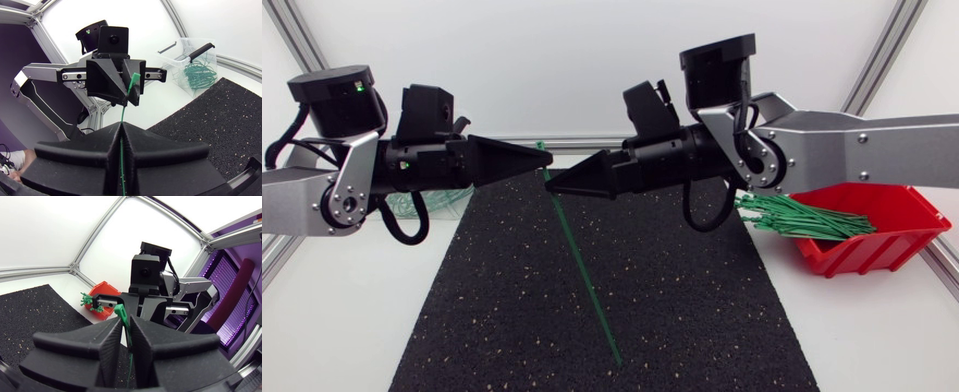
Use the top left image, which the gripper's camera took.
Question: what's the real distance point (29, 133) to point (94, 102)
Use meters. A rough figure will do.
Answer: 0.92

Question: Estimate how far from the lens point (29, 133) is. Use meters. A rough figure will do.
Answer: 0.93

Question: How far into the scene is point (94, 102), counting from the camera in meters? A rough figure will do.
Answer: 0.74

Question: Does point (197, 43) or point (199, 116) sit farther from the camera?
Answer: point (197, 43)

